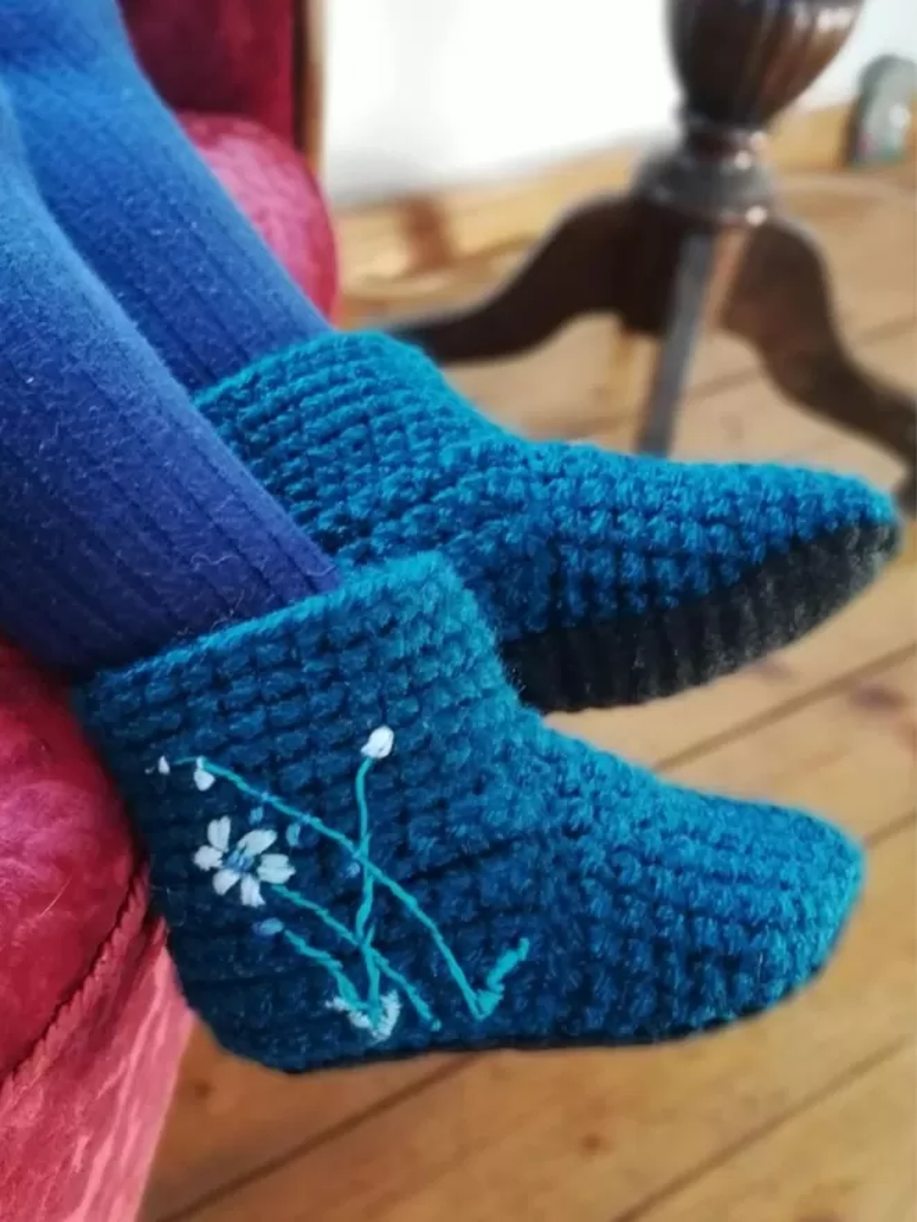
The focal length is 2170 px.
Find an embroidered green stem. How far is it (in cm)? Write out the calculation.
Location: (382, 879)
Edges: (193, 757), (493, 996)
Size in pixels = sqrt((493 - 193)^2 + (996 - 757)^2) = 384 px
Real size ≈ 9.4 cm
Distance from the camera = focal length * real size / size in pixels = 2170 * 9.4 / 384 = 53.1 cm
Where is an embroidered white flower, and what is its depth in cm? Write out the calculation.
Location: (242, 861)
Edges: (203, 844), (285, 882)
Size in pixels = sqrt((285 - 203)^2 + (882 - 844)^2) = 90 px
Real size ≈ 2.1 cm
Distance from the camera = focal length * real size / size in pixels = 2170 * 2.1 / 90 = 50.6 cm
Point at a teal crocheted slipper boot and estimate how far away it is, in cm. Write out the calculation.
Location: (441, 846)
Edges: (96, 740), (824, 957)
Size in pixels = sqrt((824 - 96)^2 + (957 - 740)^2) = 760 px
Real size ≈ 18.6 cm
Distance from the camera = focal length * real size / size in pixels = 2170 * 18.6 / 760 = 53.1 cm
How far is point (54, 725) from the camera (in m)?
0.519
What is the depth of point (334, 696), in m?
0.508
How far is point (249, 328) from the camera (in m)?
0.582
